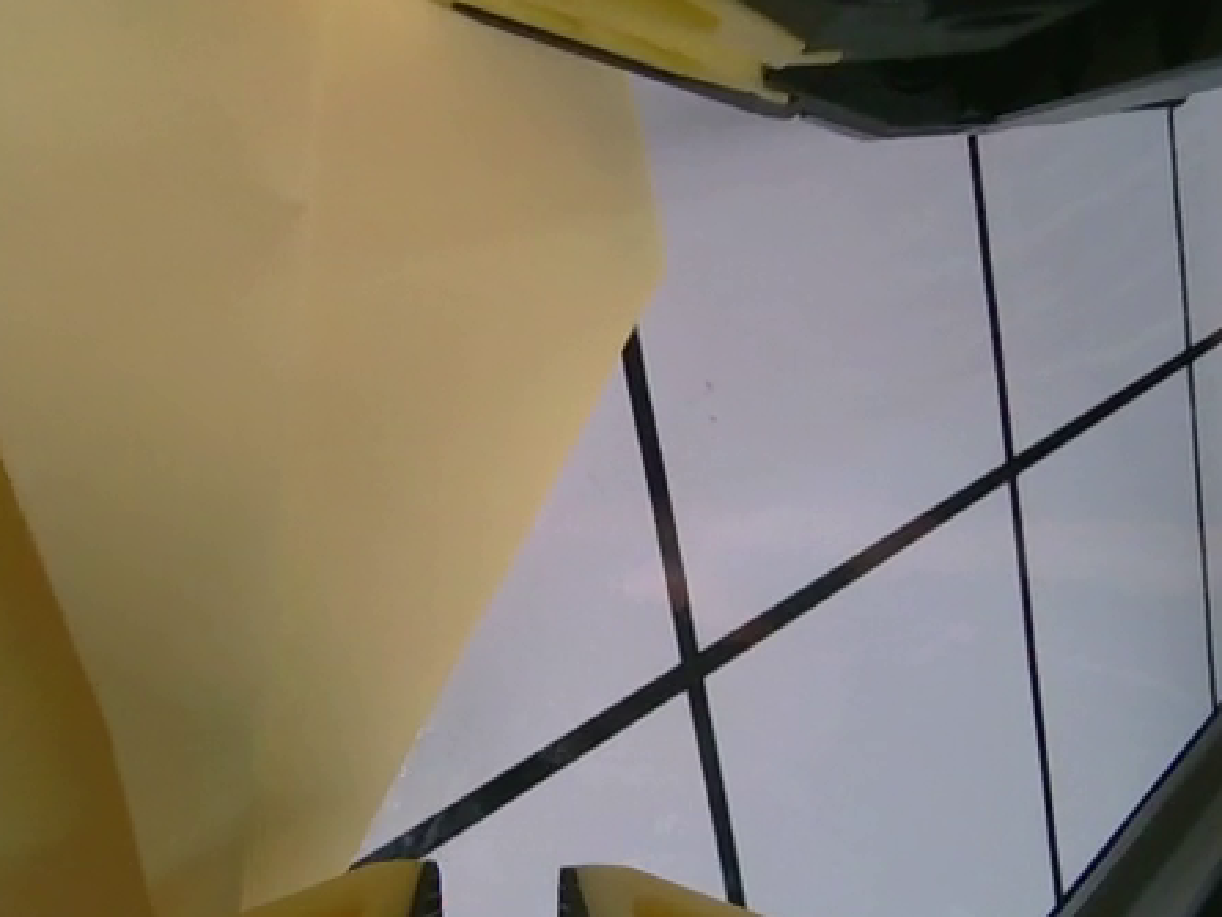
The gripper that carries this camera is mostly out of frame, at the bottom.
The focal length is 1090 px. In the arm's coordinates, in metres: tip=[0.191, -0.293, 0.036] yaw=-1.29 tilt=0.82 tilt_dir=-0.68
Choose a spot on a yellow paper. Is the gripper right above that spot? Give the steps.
Yellow paper: at (292, 242)
Where the gripper would land: (318, 830)
Gap right in the picture ≈ -0.003 m
Gap up in the picture ≈ 0.061 m
Picture right, in the arm's axes = (cos(yaw), sin(yaw)) = (cos(-1.29), sin(-1.29)) = (0.277, -0.961)
Picture up, in the arm's axes = (-sin(yaw), cos(yaw)) = (0.961, 0.277)
Move = gap right × picture right + gap up × picture up = -0.003 × (0.277, -0.961) + 0.061 × (0.961, 0.277) = (0.058, 0.020) m
Goal = tip + move = (0.191, -0.293) + (0.058, 0.020) = (0.249, -0.273) m
Distance to move = √(0.058² + 0.020²) = 0.061 m
Lined up (within 0.02 m)? 0.061 ≥ 0.02, so no
